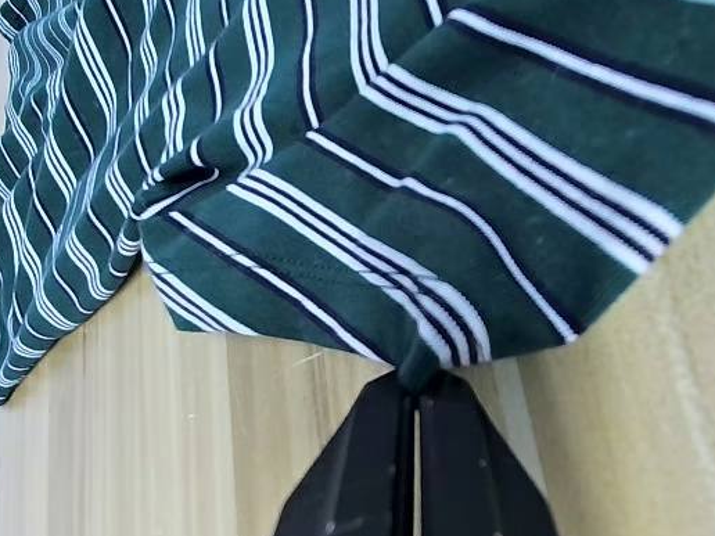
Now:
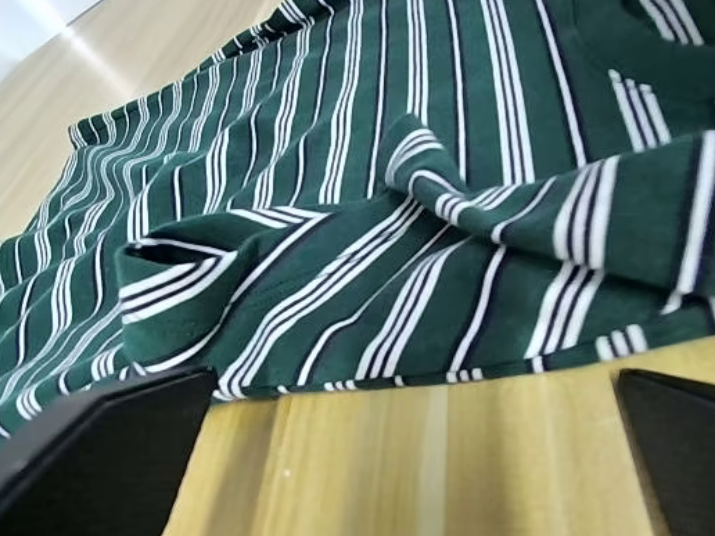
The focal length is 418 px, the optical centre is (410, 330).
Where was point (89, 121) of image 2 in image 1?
[9, 2]
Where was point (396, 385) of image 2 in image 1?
moved
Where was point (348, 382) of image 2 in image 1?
moved
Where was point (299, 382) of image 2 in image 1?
moved
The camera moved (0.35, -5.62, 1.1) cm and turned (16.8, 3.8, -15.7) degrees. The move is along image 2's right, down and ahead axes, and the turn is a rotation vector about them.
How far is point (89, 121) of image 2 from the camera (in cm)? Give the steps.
In image 1: (9, 2)
Lens distortion: too large to triangulate
Estimated depth ≈ 32.2 cm
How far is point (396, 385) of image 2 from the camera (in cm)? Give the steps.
In image 1: it moved, so can't triangulate
Estimated depth ≈ 11.6 cm
